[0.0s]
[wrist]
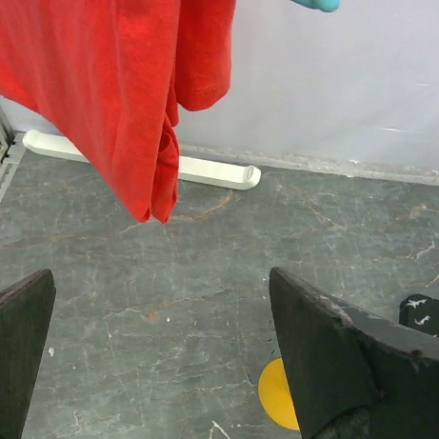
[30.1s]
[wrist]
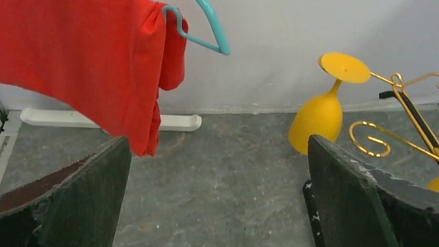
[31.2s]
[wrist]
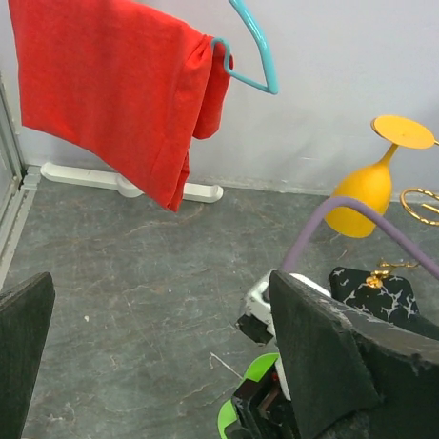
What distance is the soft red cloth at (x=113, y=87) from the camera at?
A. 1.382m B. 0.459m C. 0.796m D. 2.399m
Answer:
B.
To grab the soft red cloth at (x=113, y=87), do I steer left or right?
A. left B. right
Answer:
A.
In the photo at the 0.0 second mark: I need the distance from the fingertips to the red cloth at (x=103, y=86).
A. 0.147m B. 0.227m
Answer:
A.
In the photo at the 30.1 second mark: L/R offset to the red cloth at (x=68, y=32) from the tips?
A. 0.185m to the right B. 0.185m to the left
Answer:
B.
